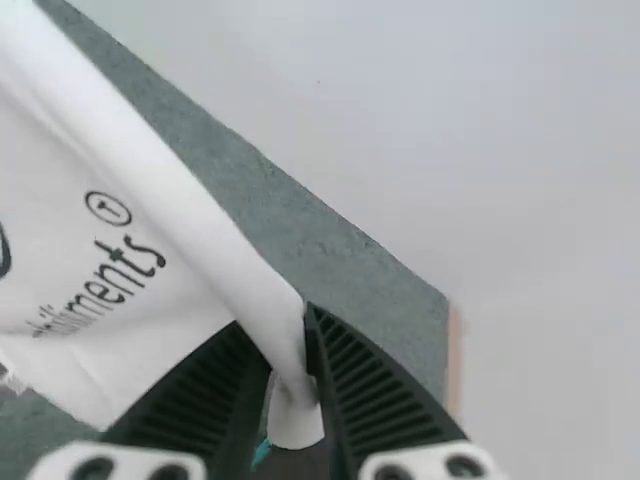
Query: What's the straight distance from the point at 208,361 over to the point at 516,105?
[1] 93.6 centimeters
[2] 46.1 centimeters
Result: [2]
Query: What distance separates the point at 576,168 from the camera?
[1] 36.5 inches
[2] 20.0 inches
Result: [2]
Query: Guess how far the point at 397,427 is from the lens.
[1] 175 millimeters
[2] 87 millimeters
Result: [2]
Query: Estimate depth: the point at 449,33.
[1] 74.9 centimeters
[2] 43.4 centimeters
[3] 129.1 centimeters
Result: [2]
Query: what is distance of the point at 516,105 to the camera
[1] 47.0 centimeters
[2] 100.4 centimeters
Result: [1]
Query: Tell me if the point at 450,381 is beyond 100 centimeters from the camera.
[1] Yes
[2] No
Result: [2]
